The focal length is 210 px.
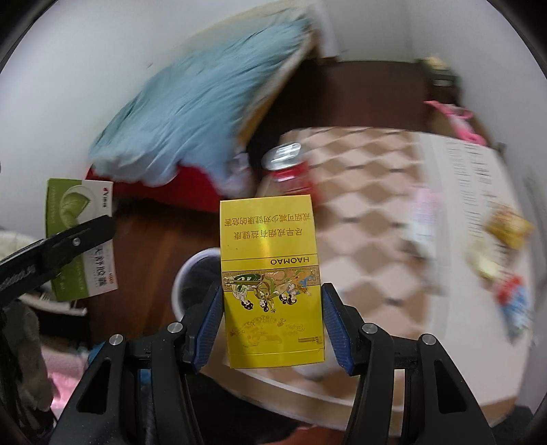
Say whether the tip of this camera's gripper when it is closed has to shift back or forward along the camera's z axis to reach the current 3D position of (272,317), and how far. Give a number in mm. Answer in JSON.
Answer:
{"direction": "back", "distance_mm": 19}

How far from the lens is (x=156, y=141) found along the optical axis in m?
0.609

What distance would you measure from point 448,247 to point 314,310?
28.8 centimetres

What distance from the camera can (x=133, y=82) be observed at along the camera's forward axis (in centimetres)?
138.1

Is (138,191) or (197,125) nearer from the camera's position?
(197,125)

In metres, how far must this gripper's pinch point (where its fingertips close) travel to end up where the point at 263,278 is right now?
0.019

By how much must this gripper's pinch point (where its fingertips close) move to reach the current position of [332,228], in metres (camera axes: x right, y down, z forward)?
(0.097, -0.044, 0.207)

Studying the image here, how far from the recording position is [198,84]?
2.490ft

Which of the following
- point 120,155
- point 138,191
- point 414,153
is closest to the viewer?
point 414,153

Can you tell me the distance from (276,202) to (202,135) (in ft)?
1.760

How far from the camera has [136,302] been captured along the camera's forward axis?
995 millimetres

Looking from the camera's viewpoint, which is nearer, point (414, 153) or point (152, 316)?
point (414, 153)

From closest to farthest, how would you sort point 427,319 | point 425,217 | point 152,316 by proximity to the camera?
1. point 427,319
2. point 425,217
3. point 152,316

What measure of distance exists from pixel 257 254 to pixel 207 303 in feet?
0.127

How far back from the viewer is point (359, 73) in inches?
58.55

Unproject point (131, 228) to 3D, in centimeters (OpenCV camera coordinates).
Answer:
(-108.0, -3.6, 136.1)

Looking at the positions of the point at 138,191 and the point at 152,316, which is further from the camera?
the point at 138,191

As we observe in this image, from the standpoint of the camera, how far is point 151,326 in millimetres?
883

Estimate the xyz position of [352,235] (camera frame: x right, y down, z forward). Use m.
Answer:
(0.126, 0.004, 0.318)

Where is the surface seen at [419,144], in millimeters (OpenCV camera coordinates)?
(325, -194, 354)

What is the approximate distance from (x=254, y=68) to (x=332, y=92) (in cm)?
97.5

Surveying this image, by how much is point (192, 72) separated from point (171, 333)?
194.1cm

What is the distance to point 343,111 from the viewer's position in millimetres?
1204

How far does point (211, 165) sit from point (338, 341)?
0.613 meters

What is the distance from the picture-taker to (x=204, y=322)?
0.081 meters

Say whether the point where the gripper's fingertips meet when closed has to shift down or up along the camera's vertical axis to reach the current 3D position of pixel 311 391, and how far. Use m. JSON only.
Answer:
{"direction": "down", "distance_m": 0.176}

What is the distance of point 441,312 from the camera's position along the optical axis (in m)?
0.210
